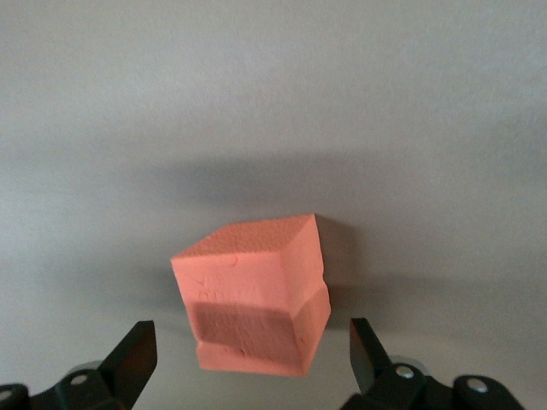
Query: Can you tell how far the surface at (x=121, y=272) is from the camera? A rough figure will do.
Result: Around 0.25 metres.
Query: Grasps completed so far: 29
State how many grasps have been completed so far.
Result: 29 grasps have been completed so far.
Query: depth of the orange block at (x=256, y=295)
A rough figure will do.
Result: Roughly 0.14 metres.
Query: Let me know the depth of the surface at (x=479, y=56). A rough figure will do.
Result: The surface at (x=479, y=56) sits about 0.14 metres away.
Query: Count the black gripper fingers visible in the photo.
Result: There are two black gripper fingers.
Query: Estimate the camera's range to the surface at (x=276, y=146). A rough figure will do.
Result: 0.18 metres or so.
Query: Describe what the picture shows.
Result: An orange-pink block sits on a plain grey surface, casting soft shadows, with two black gripper fingers at the bottom corners.
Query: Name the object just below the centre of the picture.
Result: It is an orange-pink block.
